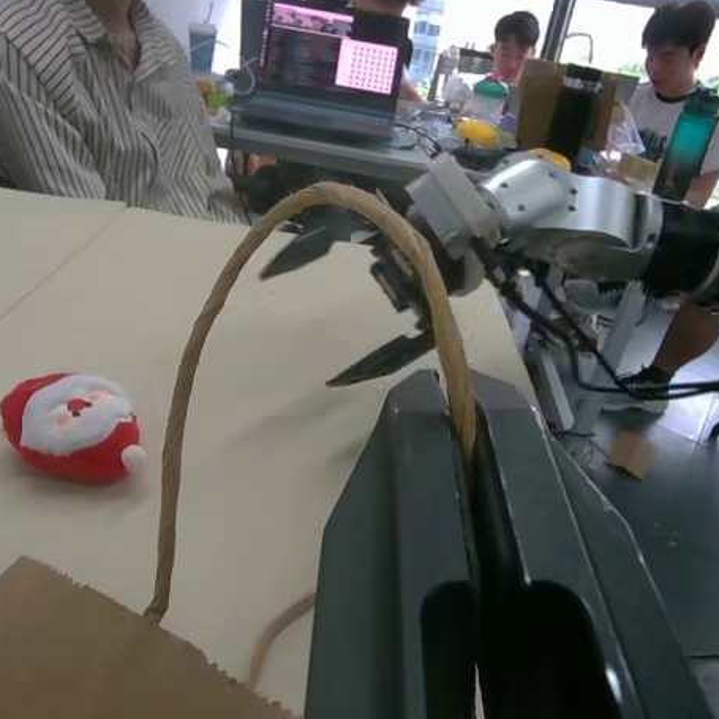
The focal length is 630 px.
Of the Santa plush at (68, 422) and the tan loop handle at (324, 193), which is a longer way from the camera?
Probably the Santa plush.
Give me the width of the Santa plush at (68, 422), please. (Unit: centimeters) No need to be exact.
Maybe 6 cm.
